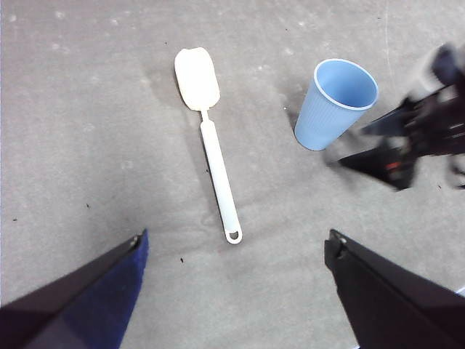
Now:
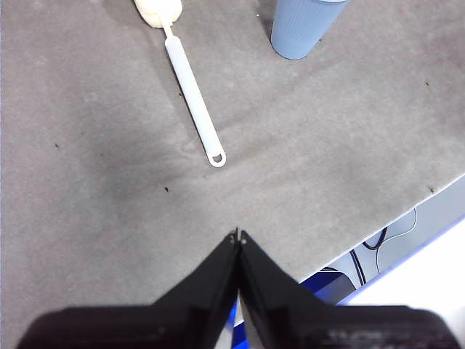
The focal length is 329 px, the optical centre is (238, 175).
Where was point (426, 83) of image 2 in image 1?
[439, 186]
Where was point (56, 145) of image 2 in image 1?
[87, 205]
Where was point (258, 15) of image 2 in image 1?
[285, 108]
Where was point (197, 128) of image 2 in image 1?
[218, 204]
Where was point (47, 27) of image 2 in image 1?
[99, 100]
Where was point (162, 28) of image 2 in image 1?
[199, 111]
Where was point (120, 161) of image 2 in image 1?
[143, 227]
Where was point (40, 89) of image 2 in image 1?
[83, 153]
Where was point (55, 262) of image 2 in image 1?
hidden
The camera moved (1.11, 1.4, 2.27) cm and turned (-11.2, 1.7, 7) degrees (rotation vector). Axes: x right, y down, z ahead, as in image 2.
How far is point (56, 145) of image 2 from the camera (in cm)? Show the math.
Same point in image 1: (87, 205)
Lens distortion: small
Without the rotation = (87, 205) rotated by (11.2, -1.7, -7) degrees = (77, 160)
Shift in x = 77 - 56 = 21 px
Pixels from centre = 77 - 238 = -161 px
Depth = (focal length × move right - pixels from centre × move ahead) / shift = (329 × 1.11 - (-161) × 2.27) / 21 = (365.19 - (-365.47)) / 21 = 730.66 / 21 = 34.8 cm
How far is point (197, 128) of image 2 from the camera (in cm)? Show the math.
Same point in image 1: (218, 204)
Lens distortion: small
Without the rotation = (218, 204) rotated by (11.2, -1.7, -7) degrees = (208, 142)
Shift in y = 142 - 128 = 14 px
Pixels from centre = 142 - 175 = -33 px
Depth = (focal length × move down - pixels from centre × move ahead) / shift = (329 × 1.4 - (-33) × 2.27) / 14 = (460.6 - (-74.91)) / 14 = 535.51 / 14 = 38.3 cm
